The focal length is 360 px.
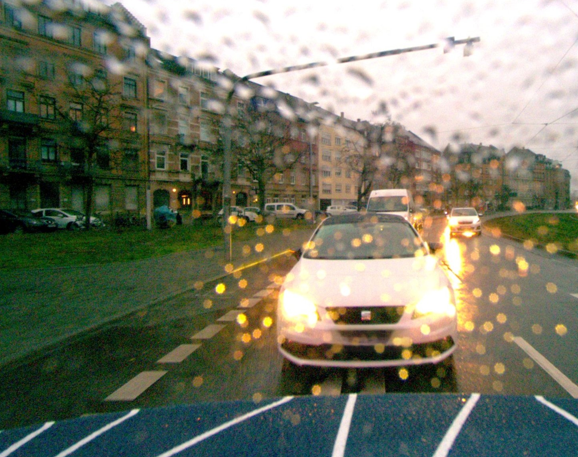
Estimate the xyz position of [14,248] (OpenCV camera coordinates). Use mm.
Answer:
(-10212, 683, 16168)

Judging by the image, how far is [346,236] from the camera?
4750 millimetres

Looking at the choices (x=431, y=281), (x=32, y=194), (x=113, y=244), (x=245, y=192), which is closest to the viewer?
(x=431, y=281)

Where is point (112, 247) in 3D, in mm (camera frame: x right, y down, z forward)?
(-6719, 709, 15977)

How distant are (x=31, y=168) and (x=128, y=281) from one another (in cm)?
2975

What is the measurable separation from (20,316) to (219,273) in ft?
13.7

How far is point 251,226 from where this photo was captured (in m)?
27.2

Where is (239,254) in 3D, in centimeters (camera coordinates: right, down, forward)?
(-154, 87, 1324)

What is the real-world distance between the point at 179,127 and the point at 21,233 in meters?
23.1

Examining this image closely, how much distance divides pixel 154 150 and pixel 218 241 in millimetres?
25842

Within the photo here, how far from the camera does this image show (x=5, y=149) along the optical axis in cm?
3195

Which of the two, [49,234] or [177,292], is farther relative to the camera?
[49,234]

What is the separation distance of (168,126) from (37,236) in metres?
22.7

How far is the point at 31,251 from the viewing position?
1481 cm

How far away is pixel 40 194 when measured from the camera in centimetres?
3372

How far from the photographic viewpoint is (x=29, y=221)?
71.0 feet

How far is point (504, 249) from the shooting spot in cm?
1154

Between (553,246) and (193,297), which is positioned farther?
(553,246)

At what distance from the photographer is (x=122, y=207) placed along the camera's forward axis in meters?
38.0

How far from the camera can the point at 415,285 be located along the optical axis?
11.4ft

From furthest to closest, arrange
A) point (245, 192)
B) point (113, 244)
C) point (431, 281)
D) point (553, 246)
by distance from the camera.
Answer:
point (245, 192) > point (113, 244) > point (553, 246) > point (431, 281)

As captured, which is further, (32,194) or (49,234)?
(32,194)

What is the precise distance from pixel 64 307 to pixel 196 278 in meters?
2.90
